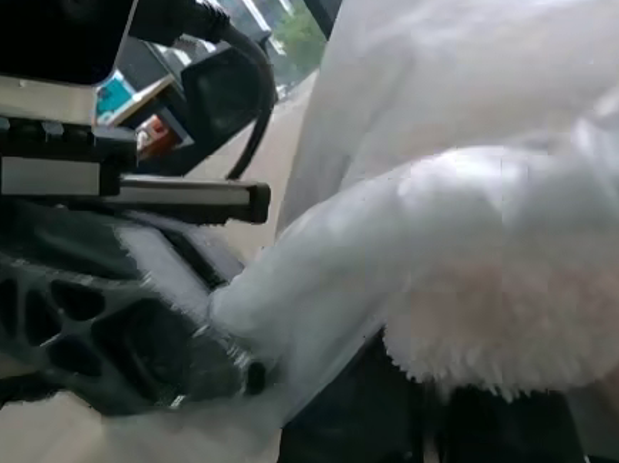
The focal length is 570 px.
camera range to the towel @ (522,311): 6 cm
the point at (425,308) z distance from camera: 6 cm
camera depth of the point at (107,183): 13 cm
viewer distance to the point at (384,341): 6 cm
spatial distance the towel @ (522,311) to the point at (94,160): 11 cm
